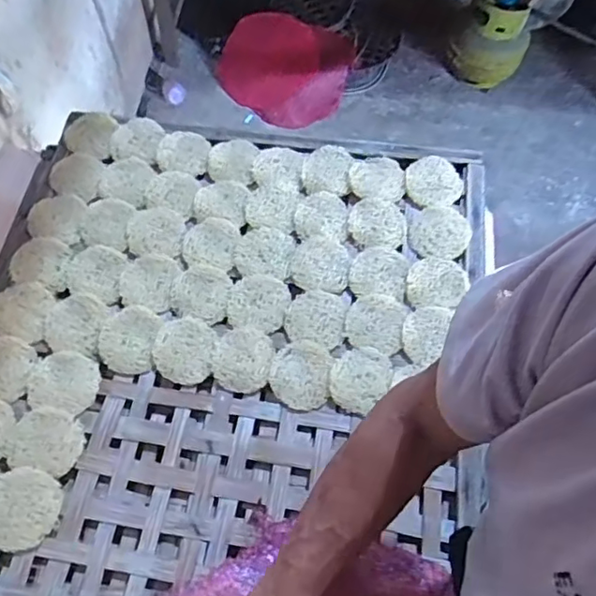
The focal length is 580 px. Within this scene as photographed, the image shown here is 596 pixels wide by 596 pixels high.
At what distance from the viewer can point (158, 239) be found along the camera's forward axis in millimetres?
744

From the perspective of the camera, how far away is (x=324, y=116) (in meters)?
1.720

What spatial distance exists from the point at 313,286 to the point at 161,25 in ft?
4.603

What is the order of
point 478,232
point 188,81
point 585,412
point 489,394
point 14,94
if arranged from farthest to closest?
point 188,81, point 14,94, point 478,232, point 489,394, point 585,412

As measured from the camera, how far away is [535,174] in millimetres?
1612

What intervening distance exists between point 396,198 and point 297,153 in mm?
150

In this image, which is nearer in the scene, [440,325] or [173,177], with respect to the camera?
[440,325]

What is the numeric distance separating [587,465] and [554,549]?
0.185 feet

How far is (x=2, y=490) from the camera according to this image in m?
0.610

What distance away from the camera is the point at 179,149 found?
802 mm

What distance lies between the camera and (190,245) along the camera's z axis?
742mm

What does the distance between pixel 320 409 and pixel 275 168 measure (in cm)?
33.1

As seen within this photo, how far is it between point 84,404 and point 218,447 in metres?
0.160

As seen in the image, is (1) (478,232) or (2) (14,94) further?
(2) (14,94)

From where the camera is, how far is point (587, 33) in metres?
1.680

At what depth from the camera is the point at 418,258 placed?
732mm

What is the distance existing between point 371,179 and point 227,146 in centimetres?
20.4

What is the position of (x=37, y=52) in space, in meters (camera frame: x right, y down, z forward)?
(-0.503, -0.474, 1.122)

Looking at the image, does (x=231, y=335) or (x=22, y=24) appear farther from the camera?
(x=22, y=24)

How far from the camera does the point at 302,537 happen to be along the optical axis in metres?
0.488

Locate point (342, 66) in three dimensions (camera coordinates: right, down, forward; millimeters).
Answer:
(133, -694, 1742)

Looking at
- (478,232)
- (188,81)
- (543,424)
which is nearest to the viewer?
(543,424)

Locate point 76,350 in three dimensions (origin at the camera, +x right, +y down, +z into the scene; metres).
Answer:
(-0.261, 0.061, 0.685)
